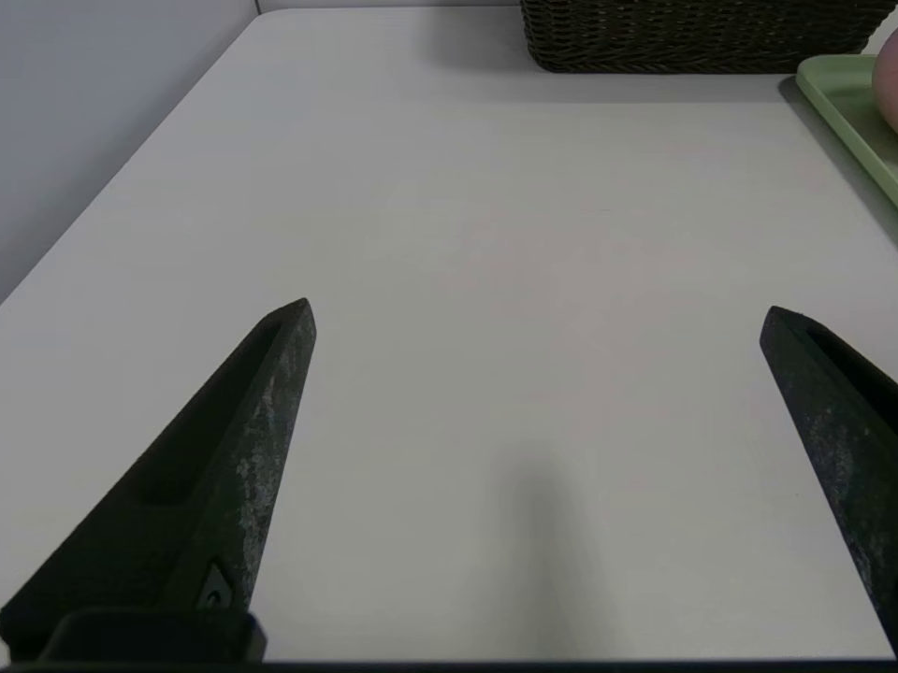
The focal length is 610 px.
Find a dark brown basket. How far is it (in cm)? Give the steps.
Location: (591, 35)
Opposite edges: (527, 36), (869, 36)
Size in the image = 869 − 527 = 342 px
Actual size ≈ 23.3 cm
Distance = focal length × actual size ÷ size in the image = 610 × 23.3 ÷ 342 = 41.6 cm
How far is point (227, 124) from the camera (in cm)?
38.9
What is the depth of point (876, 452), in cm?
8.8
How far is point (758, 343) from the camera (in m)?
0.242
